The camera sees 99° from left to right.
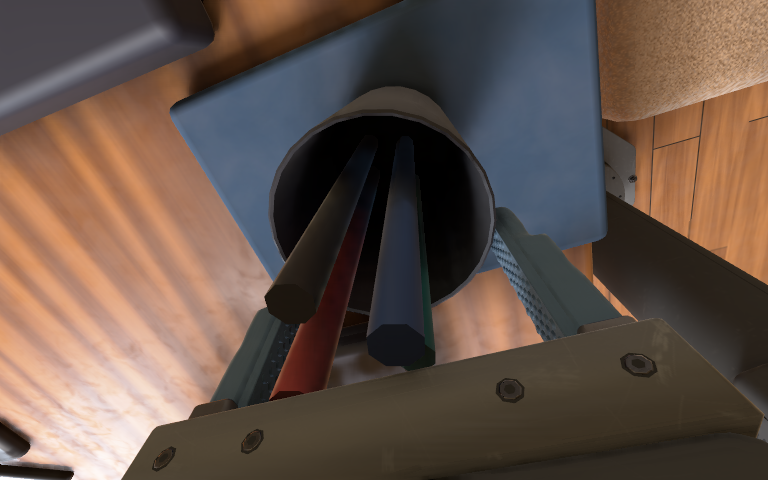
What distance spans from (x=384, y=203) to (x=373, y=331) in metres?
0.204

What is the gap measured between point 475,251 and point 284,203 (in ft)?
0.281

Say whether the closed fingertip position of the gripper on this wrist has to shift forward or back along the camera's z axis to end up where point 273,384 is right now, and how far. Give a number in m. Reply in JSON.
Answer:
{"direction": "back", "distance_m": 0.050}

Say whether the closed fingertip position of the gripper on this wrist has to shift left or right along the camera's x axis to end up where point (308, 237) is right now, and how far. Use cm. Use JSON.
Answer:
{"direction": "left", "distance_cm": 2.7}

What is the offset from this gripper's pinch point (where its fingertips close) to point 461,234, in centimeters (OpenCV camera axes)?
(3.3, -1.0, 1.2)

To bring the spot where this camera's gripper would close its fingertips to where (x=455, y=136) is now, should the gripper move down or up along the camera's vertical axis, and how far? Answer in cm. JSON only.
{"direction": "up", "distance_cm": 4.3}

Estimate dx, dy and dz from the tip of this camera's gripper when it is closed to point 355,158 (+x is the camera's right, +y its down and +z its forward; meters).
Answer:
(-0.021, -0.048, 0.011)

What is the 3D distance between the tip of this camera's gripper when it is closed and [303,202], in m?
0.057

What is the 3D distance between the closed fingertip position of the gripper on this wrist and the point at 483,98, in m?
0.143

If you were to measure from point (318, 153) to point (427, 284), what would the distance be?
0.111 meters

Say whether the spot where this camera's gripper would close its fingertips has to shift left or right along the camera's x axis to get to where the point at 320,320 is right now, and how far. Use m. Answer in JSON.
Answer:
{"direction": "left", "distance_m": 0.024}

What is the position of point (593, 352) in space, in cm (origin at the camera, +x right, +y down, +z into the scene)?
(3.7, 2.0, 5.8)

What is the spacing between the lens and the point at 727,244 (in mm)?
1151

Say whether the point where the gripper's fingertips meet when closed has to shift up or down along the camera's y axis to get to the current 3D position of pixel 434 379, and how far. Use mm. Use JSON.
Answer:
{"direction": "down", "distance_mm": 20}

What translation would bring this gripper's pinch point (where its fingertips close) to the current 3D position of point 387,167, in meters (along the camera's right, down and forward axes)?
(-0.004, -0.062, 0.093)

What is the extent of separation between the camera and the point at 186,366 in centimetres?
40.5

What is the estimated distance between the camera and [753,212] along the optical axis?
109.4 centimetres

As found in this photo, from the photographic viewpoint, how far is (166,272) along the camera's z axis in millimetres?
339

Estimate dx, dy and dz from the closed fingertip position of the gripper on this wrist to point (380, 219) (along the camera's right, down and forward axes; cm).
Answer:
(-0.9, -2.2, 8.5)

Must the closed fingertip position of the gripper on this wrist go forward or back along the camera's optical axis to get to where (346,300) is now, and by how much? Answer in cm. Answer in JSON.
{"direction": "back", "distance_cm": 4.6}
